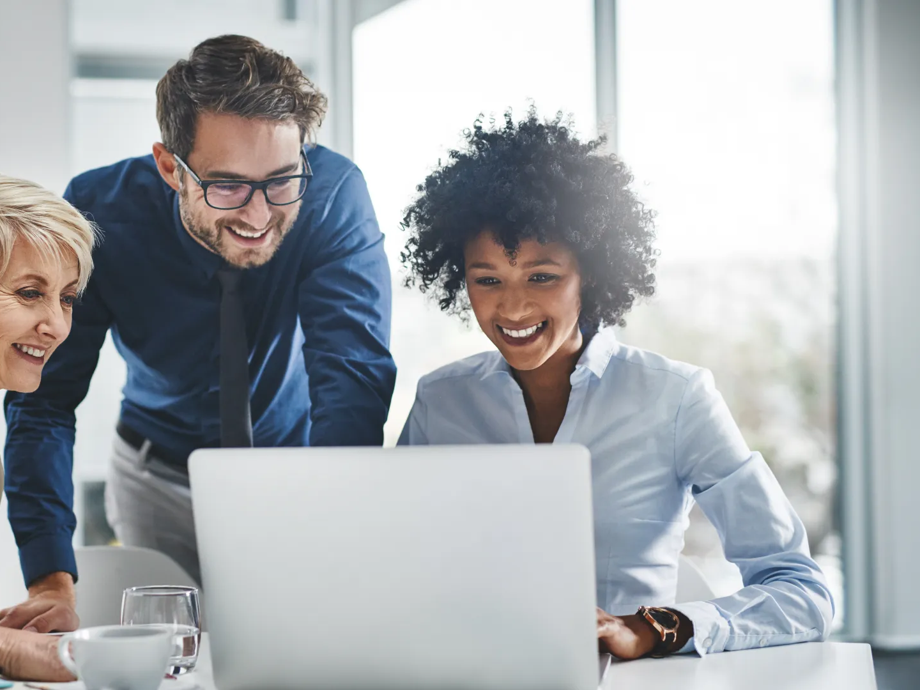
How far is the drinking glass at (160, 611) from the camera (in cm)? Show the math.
Edges: (172, 585), (172, 674)
True size ≈ 11.1 cm
Apparent size = 674 − 585 = 89 px
Focal length ≈ 980 px
Distance = focal length × true size / apparent size = 980 × 11.1 / 89 = 122.2 cm
